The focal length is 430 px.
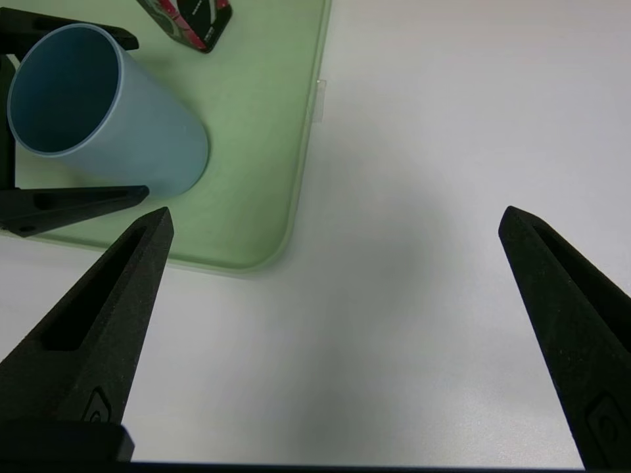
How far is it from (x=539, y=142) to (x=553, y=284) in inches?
7.70

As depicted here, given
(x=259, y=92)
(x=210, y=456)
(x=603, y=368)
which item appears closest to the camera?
(x=603, y=368)

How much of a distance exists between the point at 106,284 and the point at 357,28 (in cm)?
26.8

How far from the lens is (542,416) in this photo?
0.756ft

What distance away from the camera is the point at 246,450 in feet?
0.87

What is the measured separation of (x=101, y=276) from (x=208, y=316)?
203 mm

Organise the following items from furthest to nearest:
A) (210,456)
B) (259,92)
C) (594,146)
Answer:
(259,92)
(210,456)
(594,146)

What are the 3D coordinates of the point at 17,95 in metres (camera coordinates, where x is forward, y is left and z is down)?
(0.218, 0.158, -0.075)

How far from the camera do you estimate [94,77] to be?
0.799 ft

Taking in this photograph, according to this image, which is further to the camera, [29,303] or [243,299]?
[29,303]

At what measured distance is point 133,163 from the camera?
0.753ft

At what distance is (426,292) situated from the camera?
0.837 ft

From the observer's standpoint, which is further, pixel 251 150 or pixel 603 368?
pixel 251 150

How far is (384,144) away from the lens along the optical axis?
0.28m

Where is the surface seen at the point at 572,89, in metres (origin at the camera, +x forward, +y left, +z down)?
(0.256, -0.151, -0.087)

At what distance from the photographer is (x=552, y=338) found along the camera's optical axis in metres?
0.09

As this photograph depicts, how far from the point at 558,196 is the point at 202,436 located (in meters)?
0.26

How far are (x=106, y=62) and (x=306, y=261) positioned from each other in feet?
0.54

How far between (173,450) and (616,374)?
0.905 feet

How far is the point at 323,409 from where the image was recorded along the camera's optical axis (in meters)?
0.26

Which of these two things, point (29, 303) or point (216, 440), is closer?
point (216, 440)

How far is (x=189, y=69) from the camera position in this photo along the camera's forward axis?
1.049 feet

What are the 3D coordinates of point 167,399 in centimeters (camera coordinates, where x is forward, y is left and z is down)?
(28.1, 10.0, 11.0)
